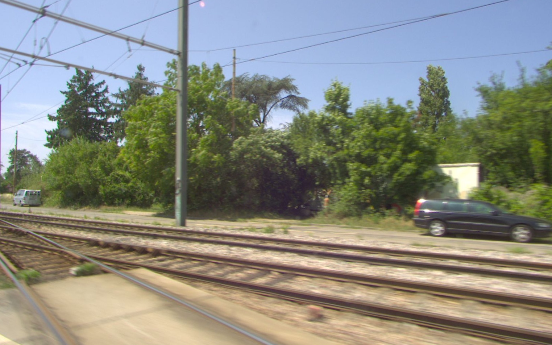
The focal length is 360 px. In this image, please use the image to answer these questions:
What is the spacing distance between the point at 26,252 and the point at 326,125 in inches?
643

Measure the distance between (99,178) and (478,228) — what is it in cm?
3184

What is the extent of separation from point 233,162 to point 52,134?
47.7m

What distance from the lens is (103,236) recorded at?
42.7 feet

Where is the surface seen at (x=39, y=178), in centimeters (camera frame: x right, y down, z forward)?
(-3060, 81, 4701)

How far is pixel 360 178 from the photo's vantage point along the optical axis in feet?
63.3

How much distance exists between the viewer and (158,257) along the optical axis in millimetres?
9243

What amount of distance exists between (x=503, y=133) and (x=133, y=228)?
731 inches

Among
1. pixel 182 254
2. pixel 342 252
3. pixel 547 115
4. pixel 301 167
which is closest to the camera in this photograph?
pixel 182 254

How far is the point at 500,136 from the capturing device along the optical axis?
17168mm

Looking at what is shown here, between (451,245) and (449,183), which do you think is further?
(449,183)

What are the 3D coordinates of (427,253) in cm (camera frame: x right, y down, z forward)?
(387, 199, 895)

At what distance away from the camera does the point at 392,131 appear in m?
17.9

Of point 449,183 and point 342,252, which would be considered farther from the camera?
point 449,183

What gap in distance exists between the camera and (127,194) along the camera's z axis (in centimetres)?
3312

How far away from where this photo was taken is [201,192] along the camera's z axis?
26433mm

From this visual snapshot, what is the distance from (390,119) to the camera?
62.0 ft

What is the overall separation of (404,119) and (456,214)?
5.74 m

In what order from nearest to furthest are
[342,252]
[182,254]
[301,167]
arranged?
[182,254]
[342,252]
[301,167]

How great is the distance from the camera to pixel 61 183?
38176 mm

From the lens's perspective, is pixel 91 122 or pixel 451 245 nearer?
pixel 451 245

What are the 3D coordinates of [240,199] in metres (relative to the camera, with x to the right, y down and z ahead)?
(-2.34, 1.71, 23.41)

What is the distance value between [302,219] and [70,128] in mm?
40992
